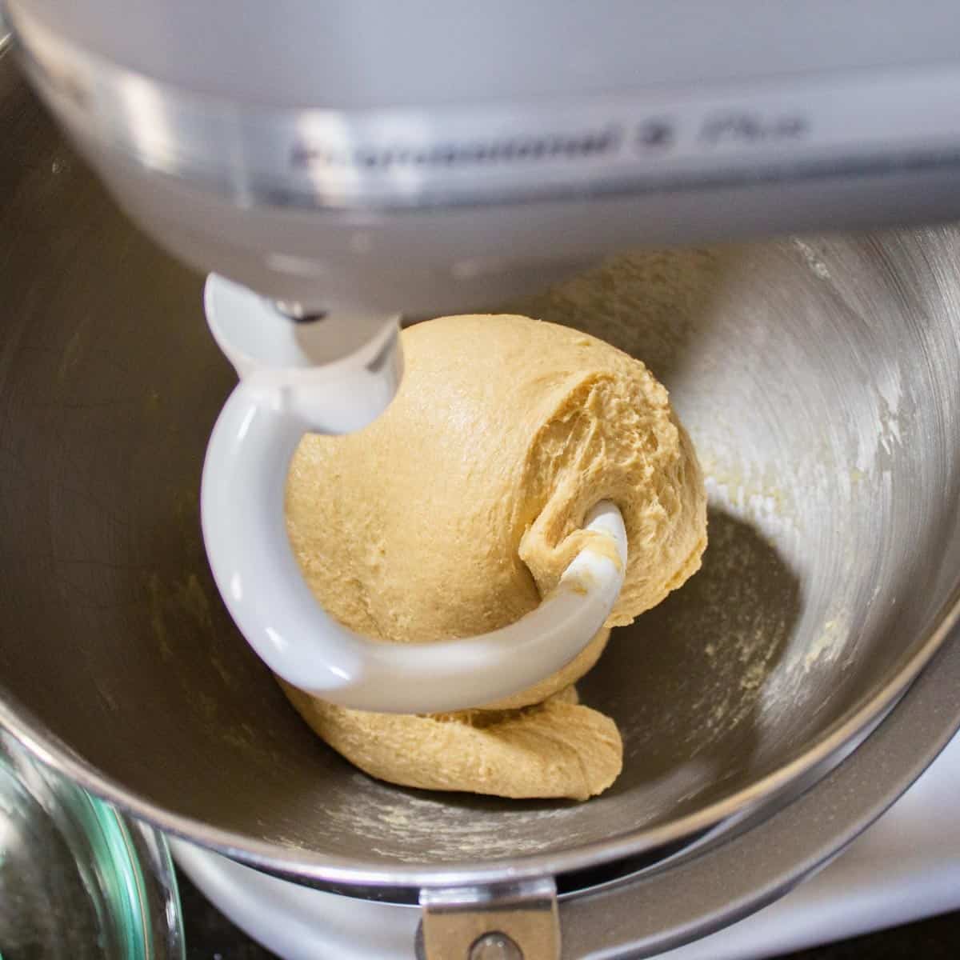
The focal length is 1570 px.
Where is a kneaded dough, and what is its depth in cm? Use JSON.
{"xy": [490, 526], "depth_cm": 43.9}
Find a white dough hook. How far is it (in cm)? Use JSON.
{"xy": [270, 555], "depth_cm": 32.9}
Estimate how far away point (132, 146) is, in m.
0.265
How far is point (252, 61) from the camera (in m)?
0.256
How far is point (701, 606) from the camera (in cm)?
50.4
